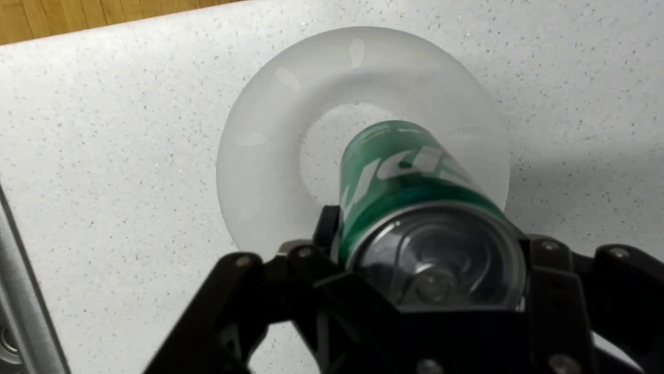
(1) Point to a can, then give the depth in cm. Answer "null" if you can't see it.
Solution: (399, 166), 14.4 cm
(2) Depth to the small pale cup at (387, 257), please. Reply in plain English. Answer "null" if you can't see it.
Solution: null
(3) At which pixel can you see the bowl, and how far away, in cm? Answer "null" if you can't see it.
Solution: (264, 156), 30.7 cm
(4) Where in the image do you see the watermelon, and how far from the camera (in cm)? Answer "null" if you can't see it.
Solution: null
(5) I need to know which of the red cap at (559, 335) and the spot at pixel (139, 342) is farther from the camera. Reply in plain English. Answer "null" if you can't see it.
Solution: null
